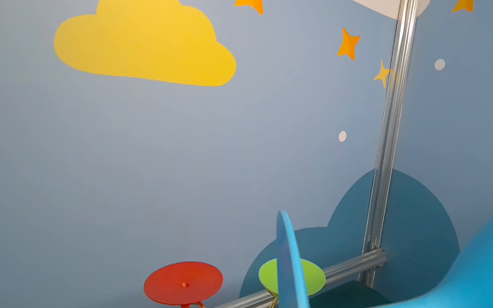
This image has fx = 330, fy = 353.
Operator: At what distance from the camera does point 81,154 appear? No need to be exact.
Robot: 51 centimetres
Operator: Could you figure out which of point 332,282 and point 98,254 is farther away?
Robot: Point 332,282
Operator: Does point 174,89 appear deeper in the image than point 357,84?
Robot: No
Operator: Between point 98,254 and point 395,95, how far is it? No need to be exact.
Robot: 71 centimetres
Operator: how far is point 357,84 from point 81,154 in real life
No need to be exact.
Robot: 56 centimetres
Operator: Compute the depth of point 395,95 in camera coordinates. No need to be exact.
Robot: 81 centimetres
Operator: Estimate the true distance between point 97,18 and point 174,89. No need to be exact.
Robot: 13 centimetres
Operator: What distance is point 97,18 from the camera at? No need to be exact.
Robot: 49 centimetres
